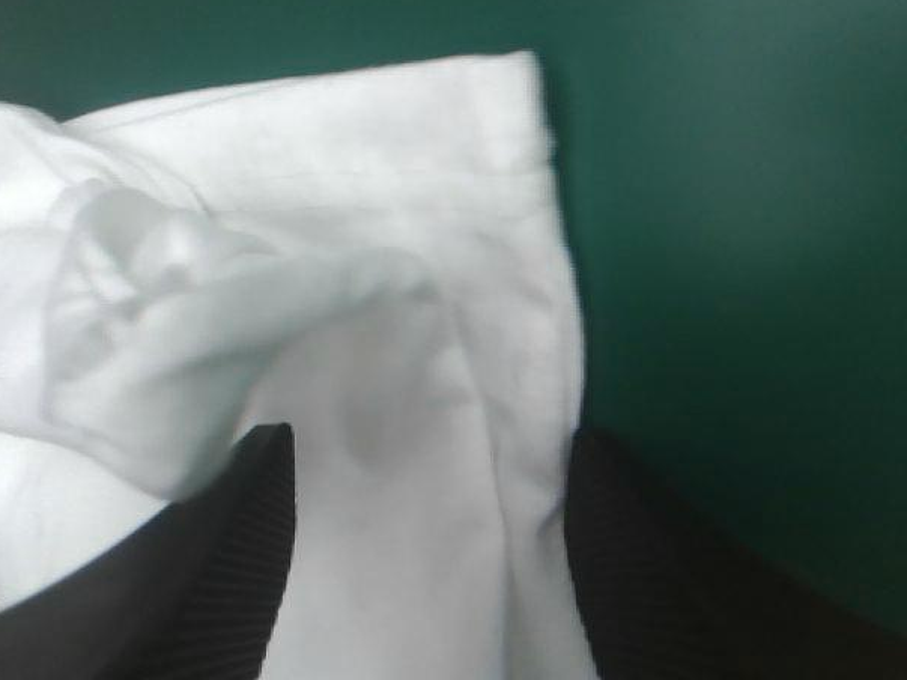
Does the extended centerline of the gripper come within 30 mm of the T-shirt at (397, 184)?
No
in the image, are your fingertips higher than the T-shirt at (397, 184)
No.
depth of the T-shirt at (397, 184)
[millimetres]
Approximately 125 mm.
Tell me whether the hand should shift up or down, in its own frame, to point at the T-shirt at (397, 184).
Up.
